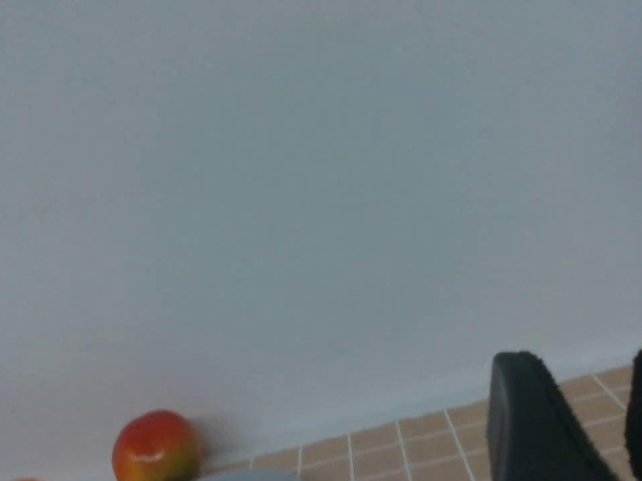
From this vantage point, how far off is the spot at pixel column 102, row 31? (in cm) Just the number. Answer: 52.6
Between the spot at pixel column 115, row 296 and the spot at pixel column 212, row 25, how far is it? (in cm) Just the number. Answer: 26.7
In this photo, does the spot at pixel column 212, row 25 lie less than 40 centimetres from the point the shot was taken from? Answer: no
What's the distance to the spot at pixel column 636, row 107 from the camera position? (in cm) Just the number. Answer: 53.6
